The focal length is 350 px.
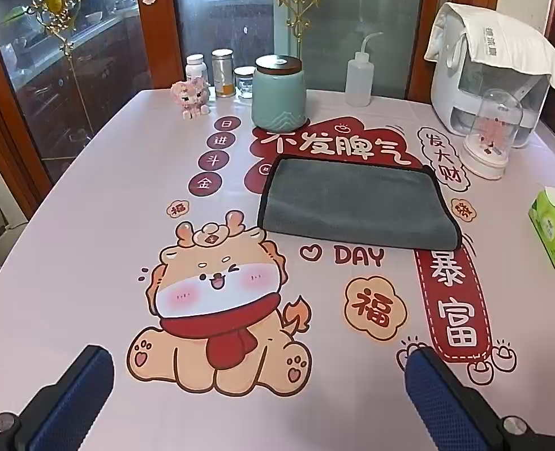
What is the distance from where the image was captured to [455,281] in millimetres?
436

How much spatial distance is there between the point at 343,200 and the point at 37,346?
19.01 inches

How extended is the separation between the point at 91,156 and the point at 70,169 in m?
0.054

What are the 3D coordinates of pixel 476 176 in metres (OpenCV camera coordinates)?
(0.395, -0.102, 0.609)

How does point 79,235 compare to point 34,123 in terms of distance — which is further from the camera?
point 34,123

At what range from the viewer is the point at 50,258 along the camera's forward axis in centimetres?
45.5

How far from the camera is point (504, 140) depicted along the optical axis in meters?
0.560

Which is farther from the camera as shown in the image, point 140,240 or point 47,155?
point 47,155

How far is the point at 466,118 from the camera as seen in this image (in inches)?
26.51

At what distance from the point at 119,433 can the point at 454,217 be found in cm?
56.6

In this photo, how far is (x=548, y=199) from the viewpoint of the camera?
0.474 meters

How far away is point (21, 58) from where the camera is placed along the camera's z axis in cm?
83.2

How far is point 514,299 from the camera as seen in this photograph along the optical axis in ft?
1.354

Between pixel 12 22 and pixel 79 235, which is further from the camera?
pixel 12 22

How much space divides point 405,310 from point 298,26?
70.1 centimetres

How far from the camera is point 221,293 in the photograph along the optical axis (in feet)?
1.381

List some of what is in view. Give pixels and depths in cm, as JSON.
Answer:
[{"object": "table", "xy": [88, 234], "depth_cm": 49.0}, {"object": "pink worktop", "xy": [201, 433], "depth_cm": 30.1}]

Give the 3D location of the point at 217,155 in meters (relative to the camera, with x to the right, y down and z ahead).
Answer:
(-0.109, -0.129, 0.627)
